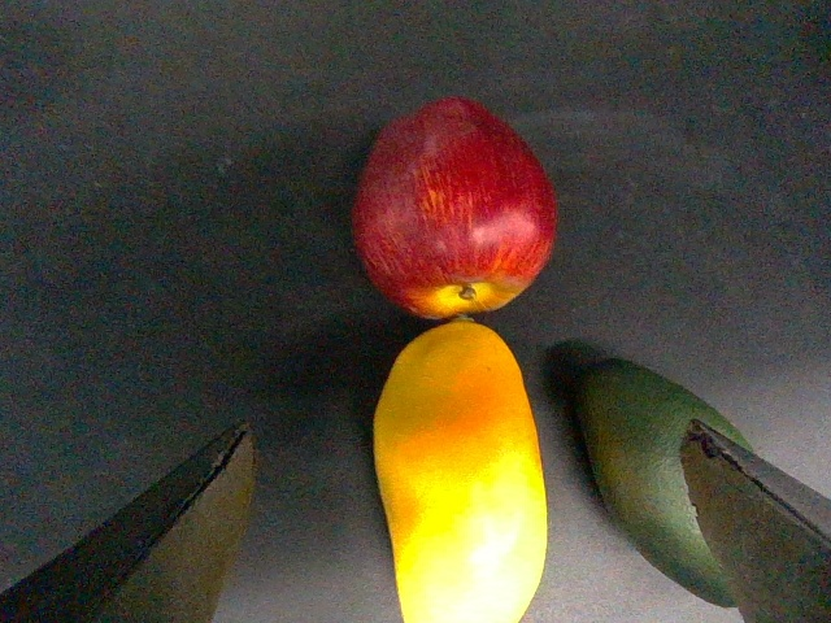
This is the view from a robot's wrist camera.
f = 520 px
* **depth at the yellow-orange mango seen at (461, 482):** 0.165 m
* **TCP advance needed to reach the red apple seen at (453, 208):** 0.089 m
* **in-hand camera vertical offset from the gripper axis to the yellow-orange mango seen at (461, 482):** 0.058 m down
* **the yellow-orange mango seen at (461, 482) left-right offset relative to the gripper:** 0.006 m to the right
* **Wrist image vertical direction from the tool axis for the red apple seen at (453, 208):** up
